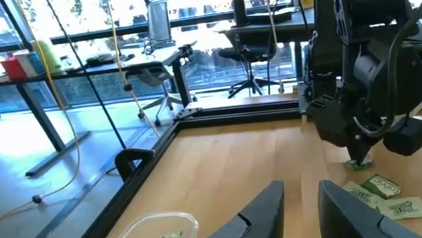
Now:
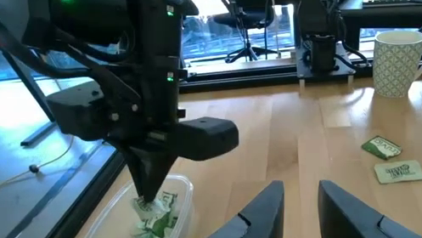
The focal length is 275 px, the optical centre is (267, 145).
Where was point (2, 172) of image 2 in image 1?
[5, 203]
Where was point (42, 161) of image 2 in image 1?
[45, 191]
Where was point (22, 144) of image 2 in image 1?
[27, 175]
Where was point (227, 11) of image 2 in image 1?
[231, 46]
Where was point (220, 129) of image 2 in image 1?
moved
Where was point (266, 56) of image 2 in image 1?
[268, 87]
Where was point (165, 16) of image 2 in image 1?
moved
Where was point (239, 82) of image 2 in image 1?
[244, 118]
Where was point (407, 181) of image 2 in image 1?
[411, 218]
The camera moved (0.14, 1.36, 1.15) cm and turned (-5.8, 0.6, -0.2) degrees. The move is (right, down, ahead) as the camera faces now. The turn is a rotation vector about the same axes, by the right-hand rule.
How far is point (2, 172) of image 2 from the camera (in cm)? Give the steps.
Match in image 1: (5, 203)
Lens distortion: small
Corrected for the turn = (5, 203) rotated by (5.8, -0.6, 0.2) degrees = (4, 174)
Parallax in x = 4 - 2 = 2 px, too small to triangulate
Estimated depth ≈ 186.1 cm
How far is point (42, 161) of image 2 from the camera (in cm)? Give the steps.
Match in image 1: (45, 191)
Lens distortion: small
Corrected for the turn = (45, 191) rotated by (5.8, -0.6, 0.2) degrees = (43, 162)
Parallax in x = 43 - 42 = 1 px, too small to triangulate
Estimated depth ≈ 193.0 cm
